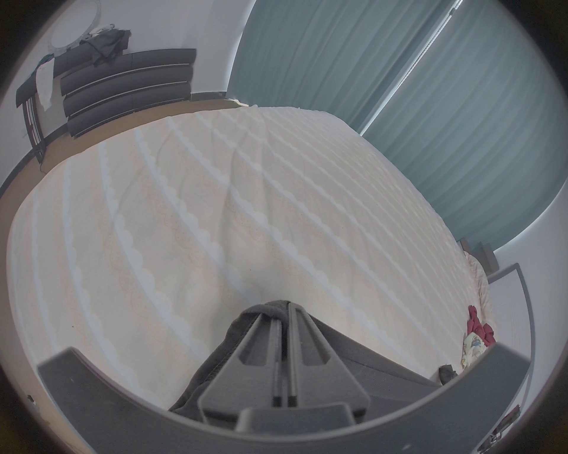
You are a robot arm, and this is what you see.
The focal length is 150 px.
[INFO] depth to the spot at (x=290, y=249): 200 mm
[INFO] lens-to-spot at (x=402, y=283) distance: 255 mm
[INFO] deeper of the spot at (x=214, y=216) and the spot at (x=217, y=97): The spot at (x=217, y=97)
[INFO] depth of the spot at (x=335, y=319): 170 mm
